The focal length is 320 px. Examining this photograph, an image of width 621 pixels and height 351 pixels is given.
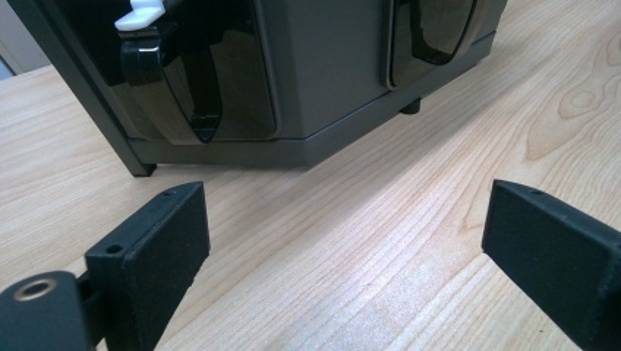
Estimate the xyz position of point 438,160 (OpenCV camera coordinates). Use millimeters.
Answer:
(47, -6, 116)

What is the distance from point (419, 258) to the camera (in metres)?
0.087

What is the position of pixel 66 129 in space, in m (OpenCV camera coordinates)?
(-0.125, -0.024, 0.162)

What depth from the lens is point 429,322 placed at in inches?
2.90

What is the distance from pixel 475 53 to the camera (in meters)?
0.158

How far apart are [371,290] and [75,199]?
113mm

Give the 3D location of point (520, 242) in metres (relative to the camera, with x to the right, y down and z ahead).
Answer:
(0.029, 0.009, 0.043)

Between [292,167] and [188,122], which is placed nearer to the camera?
[188,122]

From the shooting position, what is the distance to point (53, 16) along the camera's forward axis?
83 millimetres

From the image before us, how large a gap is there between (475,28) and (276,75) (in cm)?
6.9

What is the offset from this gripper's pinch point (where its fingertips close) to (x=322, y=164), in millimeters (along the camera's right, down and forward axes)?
(-5, -12, 7)

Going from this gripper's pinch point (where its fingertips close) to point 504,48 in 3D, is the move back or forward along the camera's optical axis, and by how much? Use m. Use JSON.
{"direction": "forward", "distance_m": 0.069}

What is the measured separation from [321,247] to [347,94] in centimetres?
5.2

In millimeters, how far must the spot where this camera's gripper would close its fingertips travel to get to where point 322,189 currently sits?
7

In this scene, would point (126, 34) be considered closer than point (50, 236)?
Yes

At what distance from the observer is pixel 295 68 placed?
0.087 meters

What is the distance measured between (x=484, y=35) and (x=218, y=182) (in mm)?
145

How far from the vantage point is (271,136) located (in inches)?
4.00

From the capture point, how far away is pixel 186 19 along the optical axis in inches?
2.96

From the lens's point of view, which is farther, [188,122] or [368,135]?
[368,135]

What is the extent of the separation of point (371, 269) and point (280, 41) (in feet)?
0.212

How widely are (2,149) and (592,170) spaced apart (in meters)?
0.247

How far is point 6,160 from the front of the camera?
14.5 cm

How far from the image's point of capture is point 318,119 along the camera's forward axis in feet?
0.341

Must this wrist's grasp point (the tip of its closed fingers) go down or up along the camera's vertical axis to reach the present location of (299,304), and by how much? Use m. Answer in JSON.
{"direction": "down", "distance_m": 0.025}
